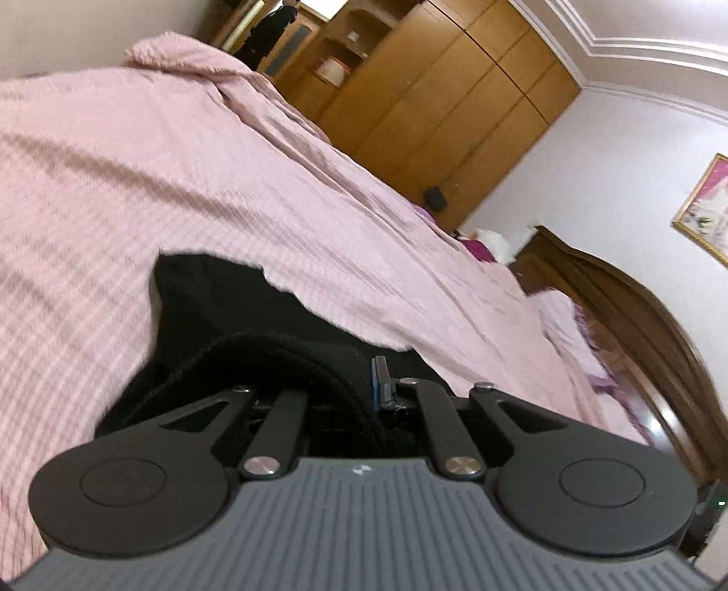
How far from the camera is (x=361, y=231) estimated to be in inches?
31.71

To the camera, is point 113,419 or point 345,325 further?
point 345,325

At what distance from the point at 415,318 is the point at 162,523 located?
0.606m

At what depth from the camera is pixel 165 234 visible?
0.330 meters

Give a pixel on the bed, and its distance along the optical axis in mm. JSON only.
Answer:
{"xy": [137, 182], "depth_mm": 339}

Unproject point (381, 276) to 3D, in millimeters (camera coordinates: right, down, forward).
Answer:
(35, -24, 669)

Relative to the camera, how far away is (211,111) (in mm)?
706

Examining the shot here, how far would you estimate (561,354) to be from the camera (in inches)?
49.08

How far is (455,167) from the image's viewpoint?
2.867m

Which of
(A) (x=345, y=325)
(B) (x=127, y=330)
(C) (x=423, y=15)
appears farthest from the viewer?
(C) (x=423, y=15)

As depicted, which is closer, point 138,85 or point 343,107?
point 138,85

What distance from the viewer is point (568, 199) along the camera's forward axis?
2.211 meters

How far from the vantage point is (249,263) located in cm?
40.1

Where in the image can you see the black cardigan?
(274,327)

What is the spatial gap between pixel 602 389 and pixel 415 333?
113.2cm

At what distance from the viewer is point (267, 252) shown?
45.2cm

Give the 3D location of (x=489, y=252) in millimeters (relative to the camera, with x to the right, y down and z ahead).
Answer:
(788, -225, 2027)

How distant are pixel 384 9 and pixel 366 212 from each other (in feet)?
8.820

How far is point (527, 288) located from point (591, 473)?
2.080 m
